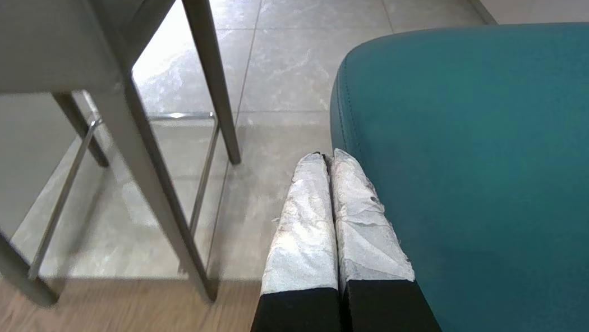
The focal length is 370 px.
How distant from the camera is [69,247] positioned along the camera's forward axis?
2.829 feet

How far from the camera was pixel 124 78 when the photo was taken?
1.310ft

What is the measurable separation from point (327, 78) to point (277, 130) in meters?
0.327

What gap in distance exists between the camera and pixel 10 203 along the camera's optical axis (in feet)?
2.894

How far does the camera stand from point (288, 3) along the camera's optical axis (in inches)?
70.56

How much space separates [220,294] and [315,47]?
1074mm

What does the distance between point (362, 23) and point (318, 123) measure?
2.298 ft

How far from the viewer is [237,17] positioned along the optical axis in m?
1.709

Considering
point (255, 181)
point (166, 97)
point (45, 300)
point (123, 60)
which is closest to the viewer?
point (123, 60)

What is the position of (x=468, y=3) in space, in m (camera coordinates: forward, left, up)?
(1.696, -0.803, 0.751)

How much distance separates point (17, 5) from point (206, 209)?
0.671m

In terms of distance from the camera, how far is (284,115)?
3.915 feet

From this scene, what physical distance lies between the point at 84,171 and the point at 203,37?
58.2 cm

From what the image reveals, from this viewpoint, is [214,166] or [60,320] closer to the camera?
[60,320]

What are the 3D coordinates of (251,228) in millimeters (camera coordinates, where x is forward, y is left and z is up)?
(887, 106, -154)

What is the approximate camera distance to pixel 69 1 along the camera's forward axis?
31.9cm

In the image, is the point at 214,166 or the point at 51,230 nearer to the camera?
the point at 51,230

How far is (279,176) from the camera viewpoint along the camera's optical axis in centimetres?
100.2

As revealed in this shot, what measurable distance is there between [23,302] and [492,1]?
177.0cm

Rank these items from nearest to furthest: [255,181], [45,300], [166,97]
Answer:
1. [45,300]
2. [255,181]
3. [166,97]

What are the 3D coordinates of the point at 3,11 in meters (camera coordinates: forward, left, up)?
(0.316, 0.252, 0.133)

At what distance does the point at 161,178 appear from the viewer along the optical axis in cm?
51.0

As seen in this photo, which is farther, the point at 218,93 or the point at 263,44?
the point at 263,44
